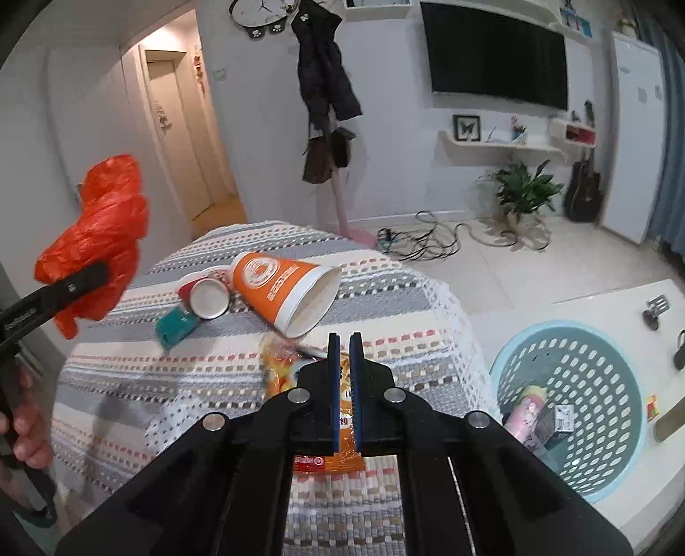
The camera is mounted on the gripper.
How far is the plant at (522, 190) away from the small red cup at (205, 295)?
Straight line: 172.3 centimeters.
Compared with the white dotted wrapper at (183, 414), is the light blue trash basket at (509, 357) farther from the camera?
yes
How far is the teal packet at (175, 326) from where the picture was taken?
The teal packet at (175, 326) sits about 27.5 centimeters away.
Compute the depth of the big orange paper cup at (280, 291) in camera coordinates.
About 26.5 centimeters.
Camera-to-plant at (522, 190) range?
The plant at (522, 190) sits about 132.7 centimeters away.
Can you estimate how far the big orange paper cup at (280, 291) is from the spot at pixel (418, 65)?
The distance is about 168.9 centimeters.
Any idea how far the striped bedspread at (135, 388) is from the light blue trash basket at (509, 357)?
Roughly 46.3 centimeters.
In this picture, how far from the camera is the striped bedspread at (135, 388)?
The camera is 23.4 centimeters from the striped bedspread at (135, 388).
